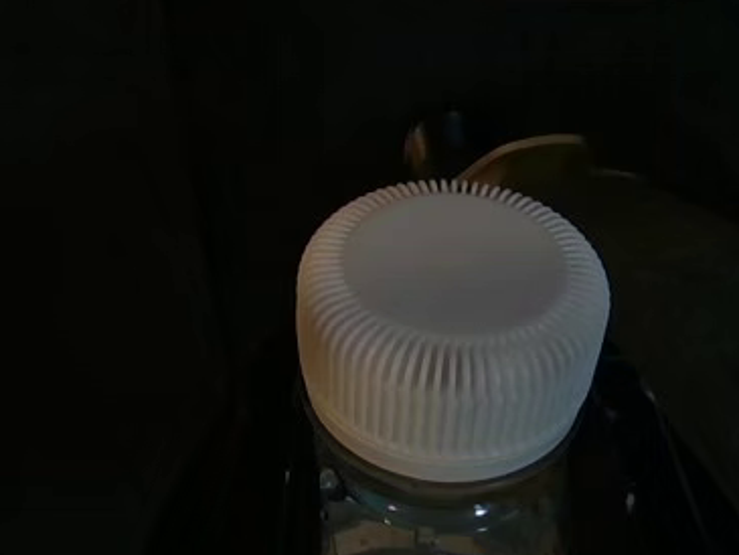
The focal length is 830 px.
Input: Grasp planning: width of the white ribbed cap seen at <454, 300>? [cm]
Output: Approx. 2.8 cm
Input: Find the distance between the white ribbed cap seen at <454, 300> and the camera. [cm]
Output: Approx. 7.3 cm
